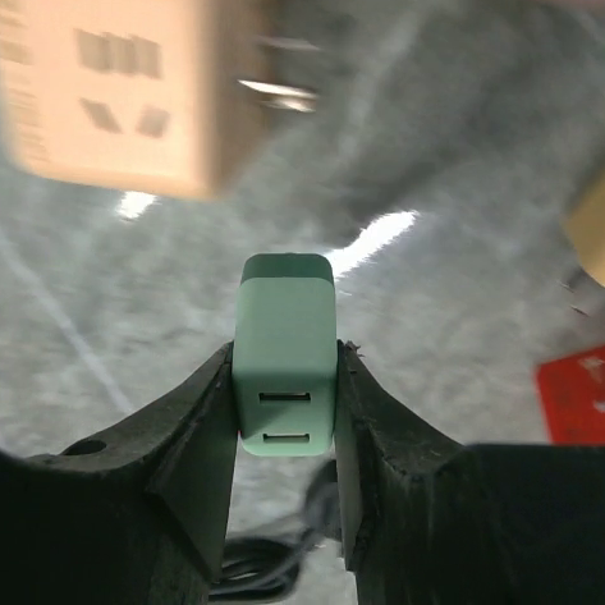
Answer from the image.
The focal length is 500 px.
Q: What does the green plug measure across? (Unit: cm) Just the number.
A: 2.6
Q: Say the depth of the green plug. (Unit: cm) Just the number.
A: 12.7
Q: How long does the green plug measure from end to end? (Unit: cm) Just the number.
A: 5.5
